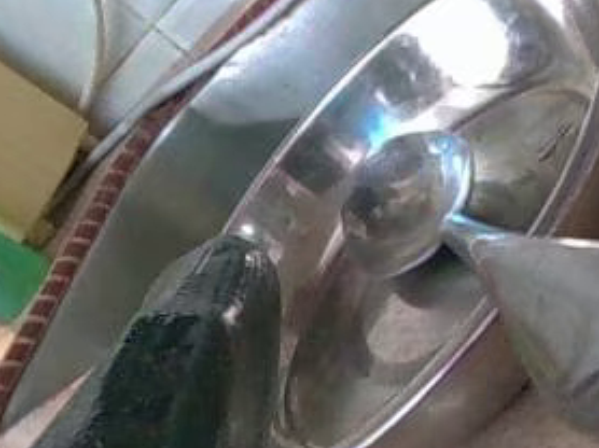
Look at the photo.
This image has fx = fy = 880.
what is distance of the steel spoon at pixel (419, 186) to the camera
I need it in m. Answer in JSON. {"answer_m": 0.20}
Could you estimate how far the spot at pixel (46, 106) is from the camera (m)? Answer in JSON. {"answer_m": 0.80}
what is distance between the steel spoon at pixel (419, 186) and the spot at pixel (50, 11)
I need it in m. Answer in JSON. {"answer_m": 0.65}
depth check: the spot at pixel (33, 371) vs the spot at pixel (50, 11), which is farther
Answer in JSON. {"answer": "spot at pixel (50, 11)"}
So how far away from us is the spot at pixel (173, 52) in this picture (m)? Answer in JSON. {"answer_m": 0.78}
The spot at pixel (423, 375) vs the spot at pixel (175, 93), which is nearer the lens? Answer in JSON. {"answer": "spot at pixel (423, 375)"}
